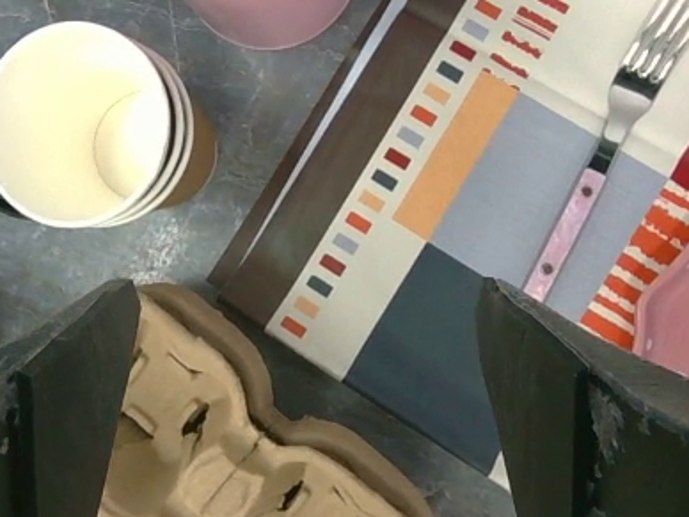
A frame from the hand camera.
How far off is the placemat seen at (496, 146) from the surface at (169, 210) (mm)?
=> around 192 millimeters
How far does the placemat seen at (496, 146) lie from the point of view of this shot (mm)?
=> around 385 millimeters
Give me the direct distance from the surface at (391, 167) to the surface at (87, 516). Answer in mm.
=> around 296 millimeters
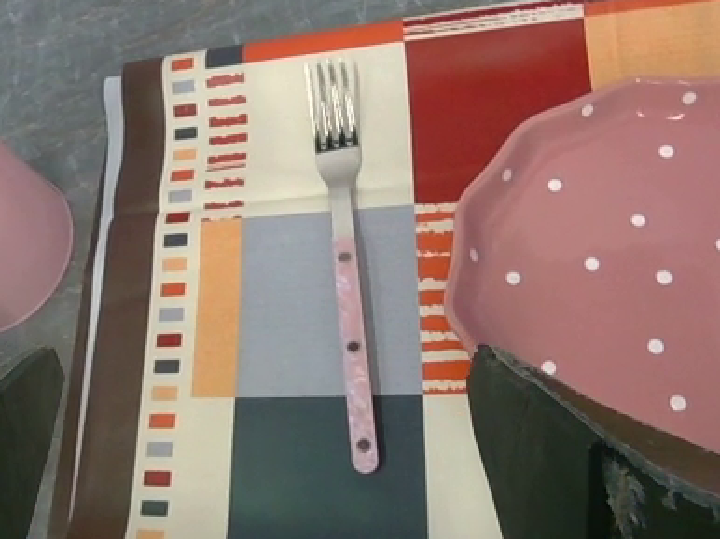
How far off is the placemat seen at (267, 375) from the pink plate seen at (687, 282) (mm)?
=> around 195 millimeters
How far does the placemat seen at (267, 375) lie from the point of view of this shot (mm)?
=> around 360 millimeters
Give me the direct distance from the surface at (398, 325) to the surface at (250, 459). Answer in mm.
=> around 96 millimeters
